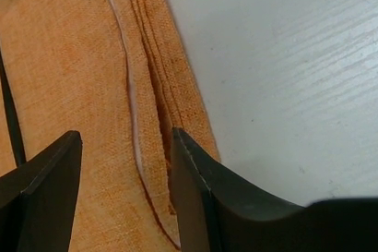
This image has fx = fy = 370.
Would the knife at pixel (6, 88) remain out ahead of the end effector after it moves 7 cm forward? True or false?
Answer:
True
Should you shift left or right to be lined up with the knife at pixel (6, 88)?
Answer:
Left
